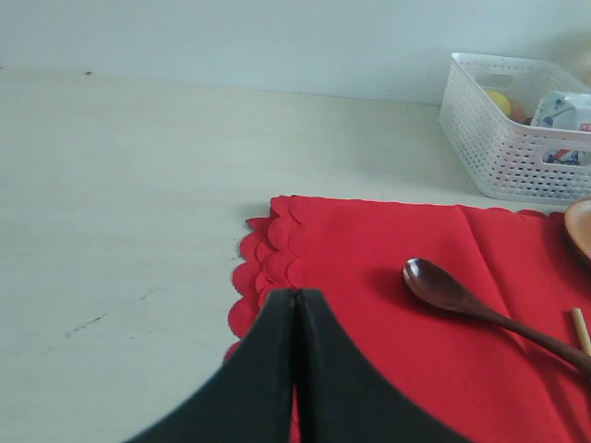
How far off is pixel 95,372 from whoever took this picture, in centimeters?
28.1 centimeters
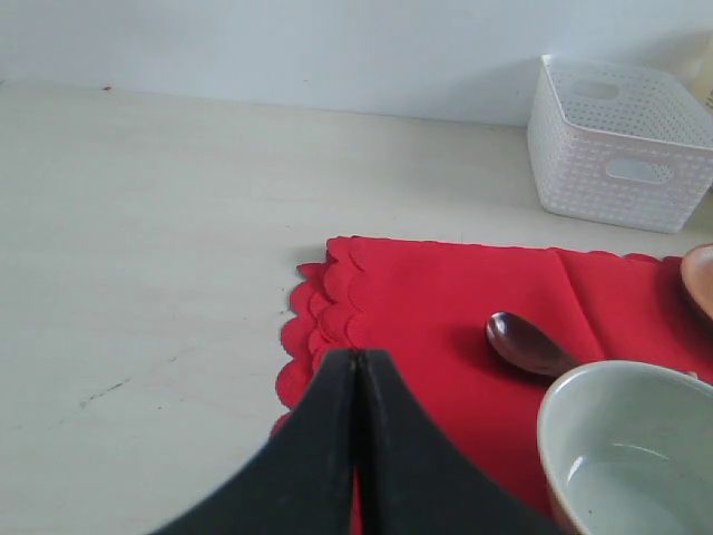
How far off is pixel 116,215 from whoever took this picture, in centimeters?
45.0 centimeters
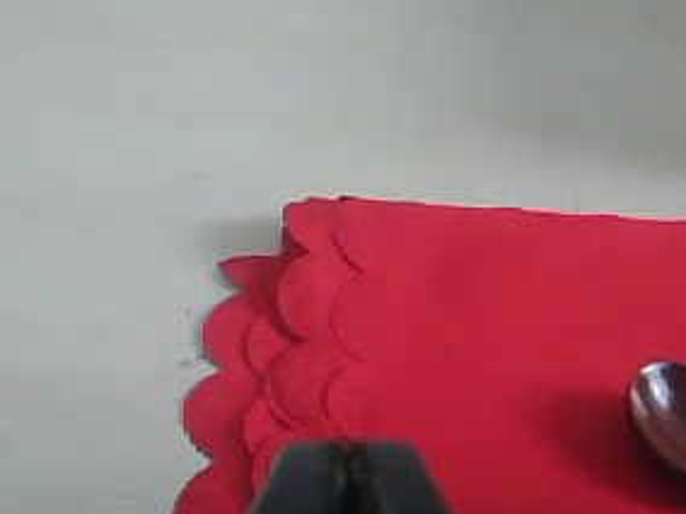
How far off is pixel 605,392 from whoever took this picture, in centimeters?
37.3 centimeters
